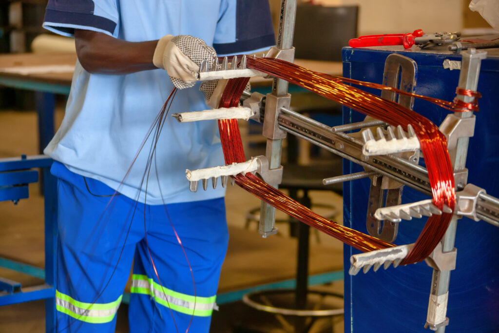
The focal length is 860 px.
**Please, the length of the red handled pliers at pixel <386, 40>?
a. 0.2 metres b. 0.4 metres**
a. 0.2 metres

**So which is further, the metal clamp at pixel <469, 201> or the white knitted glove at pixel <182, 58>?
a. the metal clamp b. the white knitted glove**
b. the white knitted glove

